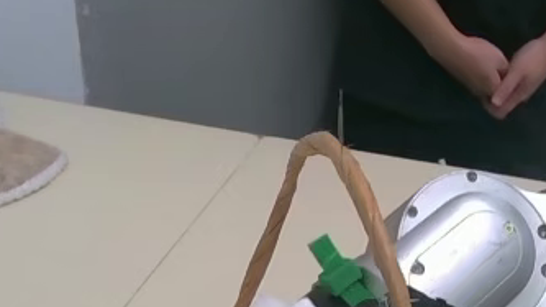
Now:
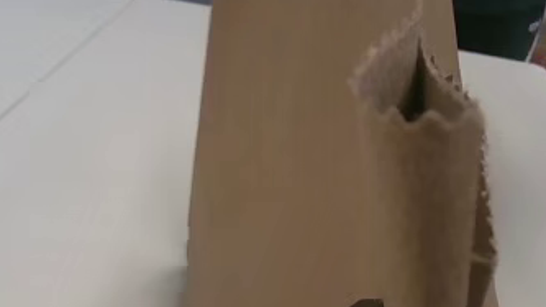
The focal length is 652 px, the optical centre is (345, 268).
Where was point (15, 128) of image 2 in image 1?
[166, 281]
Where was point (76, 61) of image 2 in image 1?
[213, 210]
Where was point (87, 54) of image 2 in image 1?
[222, 202]
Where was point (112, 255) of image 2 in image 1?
out of view
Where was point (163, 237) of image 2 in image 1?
out of view
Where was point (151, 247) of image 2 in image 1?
out of view
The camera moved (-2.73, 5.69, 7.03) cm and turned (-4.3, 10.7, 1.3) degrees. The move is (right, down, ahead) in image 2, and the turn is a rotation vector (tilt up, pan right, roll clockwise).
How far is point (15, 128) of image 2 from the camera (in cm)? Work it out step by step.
Match in image 1: (166, 281)
Lens distortion: small
Without the rotation = (166, 281) rotated by (4.3, -10.7, -1.3) degrees = (26, 237)
Disparity in y = 237 - 128 = 109 px
Pixels from centre = 237 - 268 = -31 px
Depth = (focal length · move down - pixels from centre · move ahead) / disparity = (652 · 5.69 - (-31) · 7.03) / 109 = (3709.88 - (-217.93)) / 109 = 3927.81 / 109 = 36.0 cm
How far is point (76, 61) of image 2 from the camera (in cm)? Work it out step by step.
Match in image 1: (213, 210)
Lens distortion: small
Without the rotation = (213, 210) rotated by (4.3, -10.7, -1.3) degrees = (76, 160)
Disparity in y = 160 - 61 = 99 px
Pixels from centre = 160 - 268 = -108 px
Depth = (focal length · move down - pixels from centre · move ahead) / disparity = (652 · 5.69 - (-108) · 7.03) / 99 = (3709.88 - (-759.24)) / 99 = 4469.12 / 99 = 45.1 cm
